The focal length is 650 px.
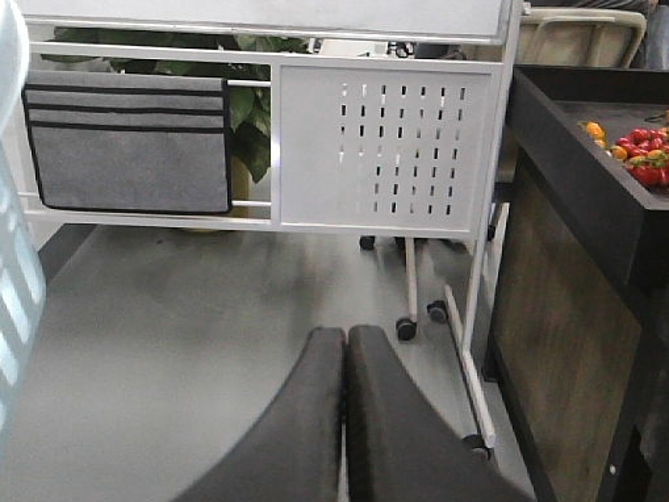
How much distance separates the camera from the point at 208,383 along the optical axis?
5.220ft

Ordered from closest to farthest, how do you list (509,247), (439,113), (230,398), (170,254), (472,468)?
1. (472,468)
2. (439,113)
3. (509,247)
4. (230,398)
5. (170,254)

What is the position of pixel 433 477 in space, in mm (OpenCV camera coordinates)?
(11, 24, 72)

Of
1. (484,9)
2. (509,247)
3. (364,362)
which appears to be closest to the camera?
(364,362)

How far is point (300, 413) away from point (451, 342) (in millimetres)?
1719

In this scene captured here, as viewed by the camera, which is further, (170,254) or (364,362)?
(170,254)

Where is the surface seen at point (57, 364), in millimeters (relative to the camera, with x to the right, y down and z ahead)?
(-681, 278, 1636)

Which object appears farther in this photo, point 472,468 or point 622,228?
point 622,228

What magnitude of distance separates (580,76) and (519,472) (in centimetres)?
82.5

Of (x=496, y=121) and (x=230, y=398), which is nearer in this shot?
(x=496, y=121)

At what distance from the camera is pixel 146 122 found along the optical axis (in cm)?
131.7

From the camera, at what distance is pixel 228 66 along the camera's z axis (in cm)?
140.6

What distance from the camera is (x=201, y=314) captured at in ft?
6.060

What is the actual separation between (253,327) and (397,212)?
599mm

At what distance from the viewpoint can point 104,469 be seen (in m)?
1.353

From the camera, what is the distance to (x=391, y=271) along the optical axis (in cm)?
210.2

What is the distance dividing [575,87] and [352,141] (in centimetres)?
48.7

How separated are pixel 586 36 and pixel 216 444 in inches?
47.04

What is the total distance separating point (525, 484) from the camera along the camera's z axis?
1.310 meters

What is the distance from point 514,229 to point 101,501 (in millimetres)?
982

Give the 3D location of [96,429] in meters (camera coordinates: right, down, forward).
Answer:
(-0.514, 0.384, 1.449)

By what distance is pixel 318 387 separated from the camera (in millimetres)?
94

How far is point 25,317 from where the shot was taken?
0.251m
